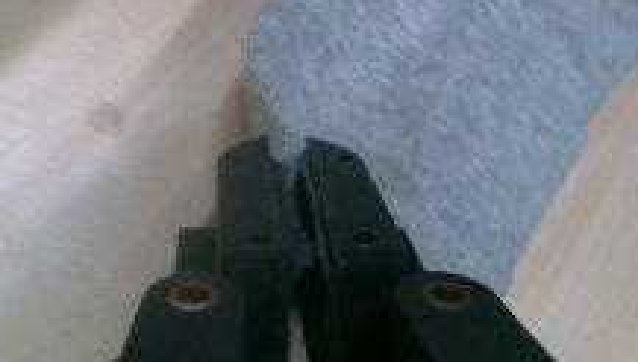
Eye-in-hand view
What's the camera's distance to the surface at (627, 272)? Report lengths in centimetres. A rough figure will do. 16 cm
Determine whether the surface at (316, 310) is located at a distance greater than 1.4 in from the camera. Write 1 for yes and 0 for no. 1
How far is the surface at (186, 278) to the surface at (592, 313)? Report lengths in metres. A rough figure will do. 0.11 m
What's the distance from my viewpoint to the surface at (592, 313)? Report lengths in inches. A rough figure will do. 6 in
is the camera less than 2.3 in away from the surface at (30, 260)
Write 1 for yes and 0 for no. 0
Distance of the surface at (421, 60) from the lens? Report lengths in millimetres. 132 mm
